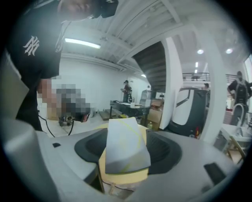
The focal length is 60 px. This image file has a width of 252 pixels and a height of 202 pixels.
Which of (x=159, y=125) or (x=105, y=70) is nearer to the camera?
(x=159, y=125)

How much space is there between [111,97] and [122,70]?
165.8 centimetres

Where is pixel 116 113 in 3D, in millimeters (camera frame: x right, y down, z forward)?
(-375, 556, 2664)

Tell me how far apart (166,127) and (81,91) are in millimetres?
3315

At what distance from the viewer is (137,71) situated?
127.16 inches

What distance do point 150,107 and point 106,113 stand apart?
1968 millimetres

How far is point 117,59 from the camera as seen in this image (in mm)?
2475

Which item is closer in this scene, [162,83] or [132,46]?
[132,46]

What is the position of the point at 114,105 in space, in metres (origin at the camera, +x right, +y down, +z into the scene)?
(-0.238, 0.102, 1.374)

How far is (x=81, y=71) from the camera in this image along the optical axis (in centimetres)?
218.1

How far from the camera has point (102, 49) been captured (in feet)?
5.785

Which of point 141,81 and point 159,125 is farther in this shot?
point 141,81

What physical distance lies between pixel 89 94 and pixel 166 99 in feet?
9.492

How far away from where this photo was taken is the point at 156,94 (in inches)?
73.87

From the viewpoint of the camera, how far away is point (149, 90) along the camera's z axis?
2.246 m

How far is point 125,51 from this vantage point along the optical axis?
1949mm

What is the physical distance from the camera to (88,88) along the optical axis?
97.37 inches
